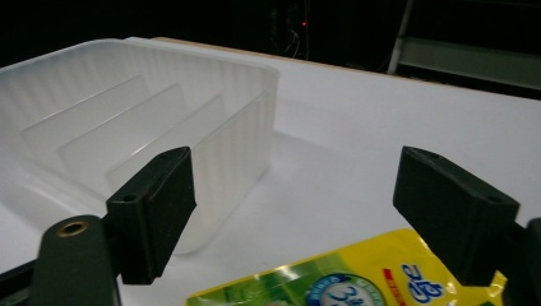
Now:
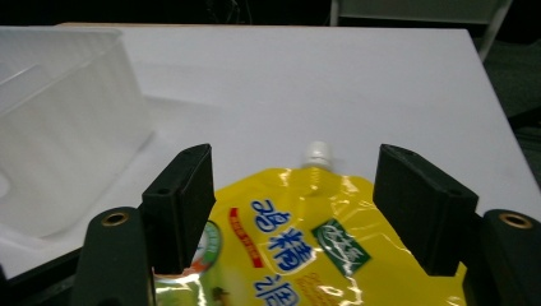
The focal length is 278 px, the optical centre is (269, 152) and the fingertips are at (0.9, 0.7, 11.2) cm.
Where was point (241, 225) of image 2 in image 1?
[399, 290]
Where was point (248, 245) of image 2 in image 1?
out of view
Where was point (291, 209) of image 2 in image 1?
[441, 281]
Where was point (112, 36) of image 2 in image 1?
[267, 72]
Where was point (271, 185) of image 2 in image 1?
[412, 248]
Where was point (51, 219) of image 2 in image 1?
[186, 239]
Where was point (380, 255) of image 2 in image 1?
out of view
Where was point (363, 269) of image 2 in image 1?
out of view
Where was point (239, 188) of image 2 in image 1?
[381, 245]
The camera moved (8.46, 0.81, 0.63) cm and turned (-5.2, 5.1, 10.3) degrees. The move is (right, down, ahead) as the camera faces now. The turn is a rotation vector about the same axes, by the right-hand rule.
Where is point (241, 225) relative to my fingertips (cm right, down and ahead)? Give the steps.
Same point in image 1: (399, 290)
Lens distortion: small
With the camera's turn undone = (399, 290) rotated by (5.2, -5.1, -10.3) degrees = (385, 234)
Shift in x = 385 − 241 = 144 px
Pixels from centre = 385 − 269 = 116 px
Depth = (focal length × move right − pixels from centre × move ahead) ÷ shift = (278 × 8.46 − 116 × 0.63) ÷ 144 = (2351.88 − 73.08) ÷ 144 = 2278.8 ÷ 144 = 15.8 cm
Right of the camera = (x − centre x) × depth ÷ focal length = (241 − 269) × 15.8 ÷ 278 = -1.6 cm
Down from the camera = (y − centre y) × depth ÷ focal length = (225 − 152) × 15.8 ÷ 278 = 4.1 cm
From the fingertips = (right, down, depth) − fingertips = (-1.6, 4.1, 15.8) − (0.9, 0.7, 11.2) = (-2.5, 3.4, 4.6) cm
Between the fingers? no
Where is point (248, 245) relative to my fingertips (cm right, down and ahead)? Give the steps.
Same point in image 1: out of view, so can't triangulate
Depth ≈ 15.2 cm
Right of the camera = (x − centre x) × depth ÷ focal length = (248 − 269) × 15.2 ÷ 278 = -1.1 cm
Down from the camera = (y − centre y) × depth ÷ focal length = (245 − 152) × 15.2 ÷ 278 = 5.1 cm
From the fingertips = (right, down, depth) − fingertips = (-1.1, 5.1, 15.2) − (0.9, 0.7, 11.2) = (-2.0, 4.4, 4.0) cm
Between the fingers? no
